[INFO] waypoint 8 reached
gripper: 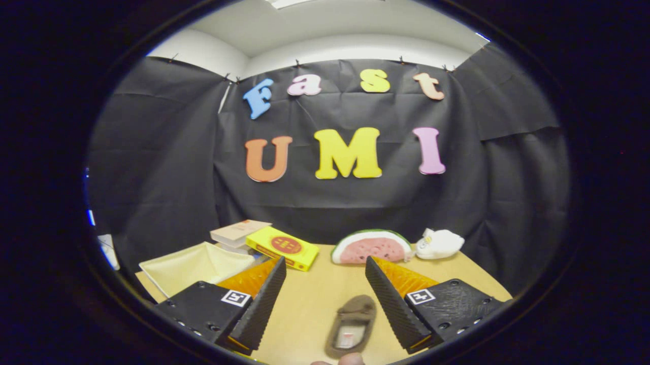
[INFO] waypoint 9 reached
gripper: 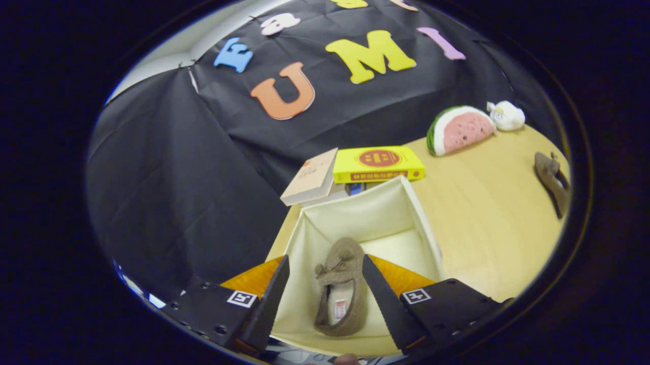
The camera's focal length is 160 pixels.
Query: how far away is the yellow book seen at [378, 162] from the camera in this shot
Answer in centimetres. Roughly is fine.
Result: About 47cm
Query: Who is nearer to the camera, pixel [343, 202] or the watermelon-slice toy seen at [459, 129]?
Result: Pixel [343, 202]
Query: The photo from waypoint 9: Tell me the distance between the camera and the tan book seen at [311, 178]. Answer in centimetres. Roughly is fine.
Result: About 55cm
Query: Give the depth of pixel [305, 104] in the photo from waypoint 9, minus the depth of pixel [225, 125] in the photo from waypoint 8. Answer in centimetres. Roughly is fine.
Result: -25cm
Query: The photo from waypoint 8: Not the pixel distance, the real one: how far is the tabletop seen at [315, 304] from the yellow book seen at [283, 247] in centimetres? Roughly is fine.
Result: About 29cm
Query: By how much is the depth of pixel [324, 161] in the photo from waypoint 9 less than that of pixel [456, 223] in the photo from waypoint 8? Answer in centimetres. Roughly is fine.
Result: 12cm
